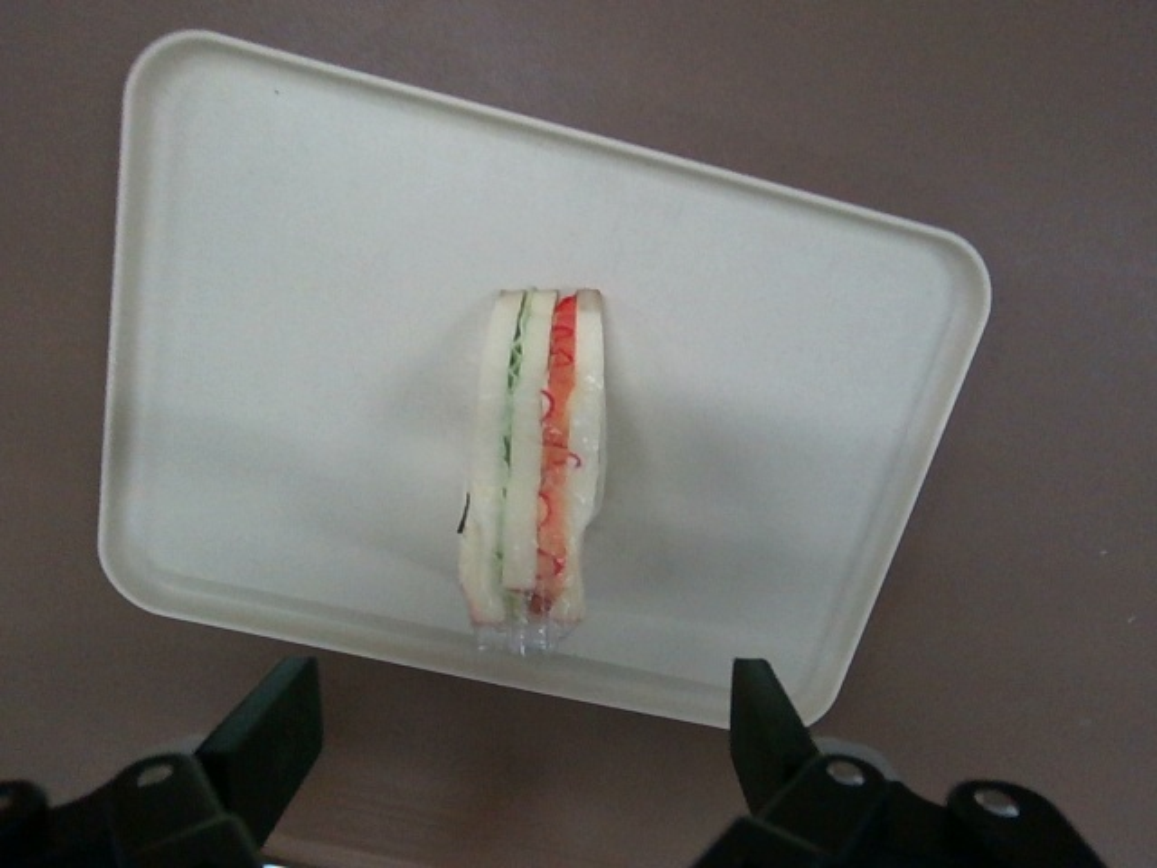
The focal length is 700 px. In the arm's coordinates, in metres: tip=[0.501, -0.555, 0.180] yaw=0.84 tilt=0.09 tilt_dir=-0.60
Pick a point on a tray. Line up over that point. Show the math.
Tray: pixel (328, 221)
Spot straight below the gripper: (545, 519)
Offset right in the image: about -0.095 m
Offset up in the image: about 0.109 m
Image right, in the arm's axes = (cos(yaw), sin(yaw)) = (cos(0.84), sin(0.84)) = (0.667, 0.745)
Image up, in the arm's axes = (-sin(yaw), cos(yaw)) = (-0.745, 0.667)
Move = offset right * image right + offset up * image up = -0.095 * (0.667, 0.745) + 0.109 * (-0.745, 0.667) = (-0.145, 0.002) m
Goal = tip + move = (0.501, -0.555) + (-0.145, 0.002) = (0.356, -0.553) m
Length of the move = sqrt((-0.145)^2 + 0.002^2) = 0.145 m
Lined up before moving (within 0.02 m)? 0.145 >= 0.02, so no
